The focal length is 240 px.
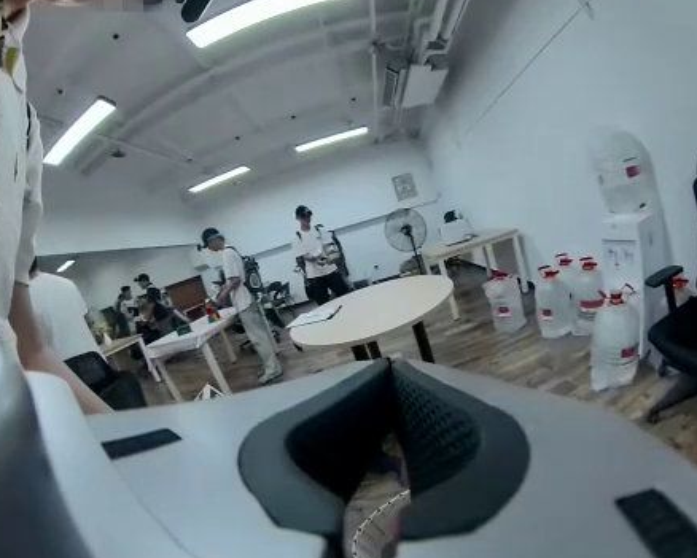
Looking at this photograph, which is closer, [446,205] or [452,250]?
[452,250]

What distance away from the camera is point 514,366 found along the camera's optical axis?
5.127 feet

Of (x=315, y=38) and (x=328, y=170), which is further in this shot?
(x=328, y=170)

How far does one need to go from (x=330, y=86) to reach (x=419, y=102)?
1.595m

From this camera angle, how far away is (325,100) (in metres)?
3.734

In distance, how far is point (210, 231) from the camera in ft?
8.967

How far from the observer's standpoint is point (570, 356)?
1308mm

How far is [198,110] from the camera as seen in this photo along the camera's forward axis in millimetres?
3063

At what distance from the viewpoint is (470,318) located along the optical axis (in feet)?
8.671

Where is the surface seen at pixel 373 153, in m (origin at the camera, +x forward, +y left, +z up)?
(5.618, -0.577, 3.252)

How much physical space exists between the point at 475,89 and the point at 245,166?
4.322m

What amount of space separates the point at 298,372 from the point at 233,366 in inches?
57.58

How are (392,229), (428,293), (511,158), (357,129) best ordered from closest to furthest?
(428,293), (511,158), (357,129), (392,229)

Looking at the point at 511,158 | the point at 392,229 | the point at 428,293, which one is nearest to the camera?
the point at 428,293

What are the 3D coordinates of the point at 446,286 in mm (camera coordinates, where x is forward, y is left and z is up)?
(1367, -587, -59)

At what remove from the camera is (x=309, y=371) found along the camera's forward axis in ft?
9.456

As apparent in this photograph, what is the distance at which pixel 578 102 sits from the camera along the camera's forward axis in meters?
0.985

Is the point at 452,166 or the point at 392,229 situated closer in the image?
the point at 452,166

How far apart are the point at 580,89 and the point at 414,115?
437.3 centimetres

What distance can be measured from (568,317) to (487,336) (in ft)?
2.637

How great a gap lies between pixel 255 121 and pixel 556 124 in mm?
4707

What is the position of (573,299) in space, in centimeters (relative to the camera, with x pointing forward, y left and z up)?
(146.5, -182.7, -24.0)

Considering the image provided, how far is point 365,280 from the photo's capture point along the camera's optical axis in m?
6.245
